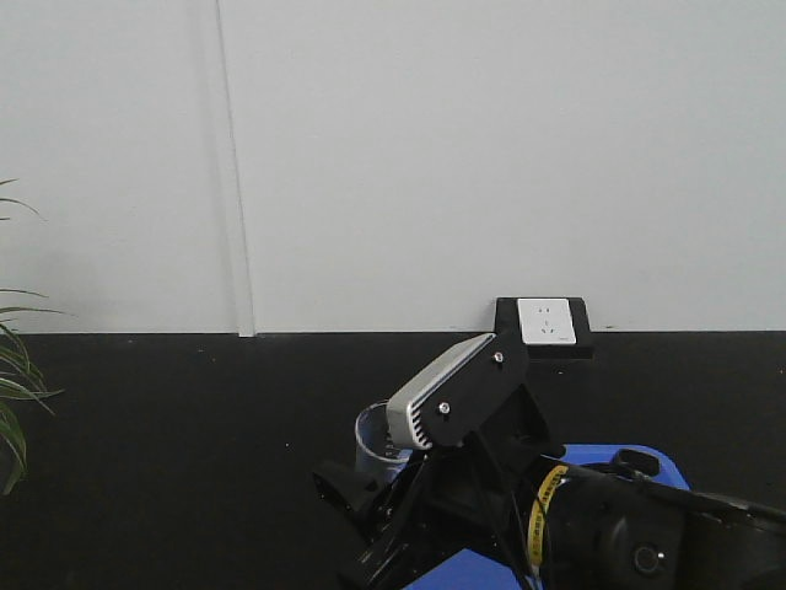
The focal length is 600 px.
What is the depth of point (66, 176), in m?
0.946
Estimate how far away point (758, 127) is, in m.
0.920
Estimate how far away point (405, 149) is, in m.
0.937
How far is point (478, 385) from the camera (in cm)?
29.5
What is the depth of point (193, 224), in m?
0.986
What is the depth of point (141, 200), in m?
0.974
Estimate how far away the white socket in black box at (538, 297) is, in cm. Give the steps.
Opposite edges: (496, 298), (580, 296)
Actual size ~ 14.3 cm
Apparent size = sqrt((580 - 496)**2 + (298 - 296)**2) = 84 px
Distance from the camera = focal length * actual size / apparent size = 600 * 14.3 / 84 = 102.1 cm
